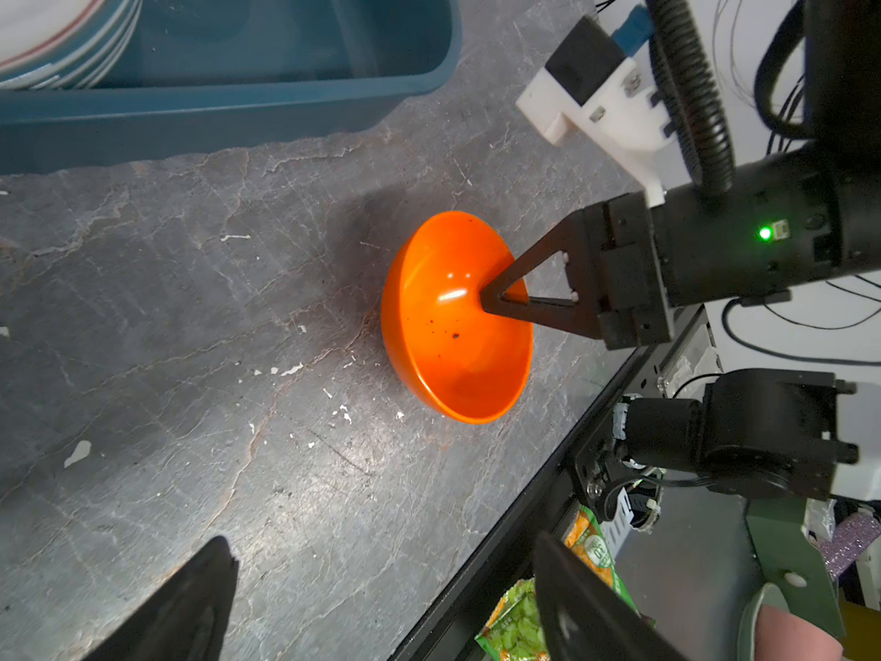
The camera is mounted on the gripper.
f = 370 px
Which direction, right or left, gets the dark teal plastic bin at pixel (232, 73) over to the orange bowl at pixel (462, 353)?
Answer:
Right.
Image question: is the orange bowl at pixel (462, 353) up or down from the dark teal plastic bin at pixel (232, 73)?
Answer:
Down.
